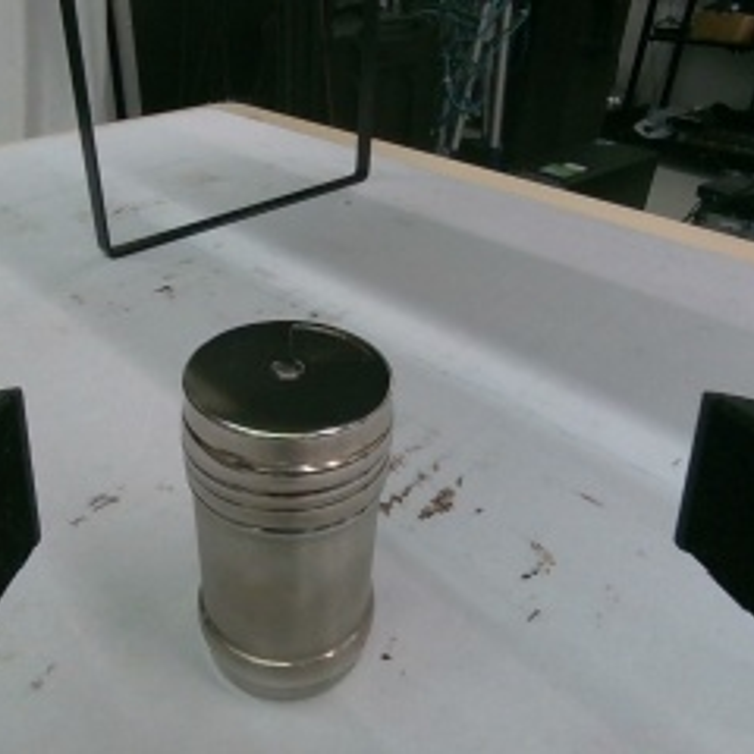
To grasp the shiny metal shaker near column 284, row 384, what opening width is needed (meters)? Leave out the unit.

0.04

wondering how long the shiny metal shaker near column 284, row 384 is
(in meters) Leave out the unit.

0.08

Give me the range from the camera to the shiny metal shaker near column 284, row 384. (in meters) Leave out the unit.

0.13

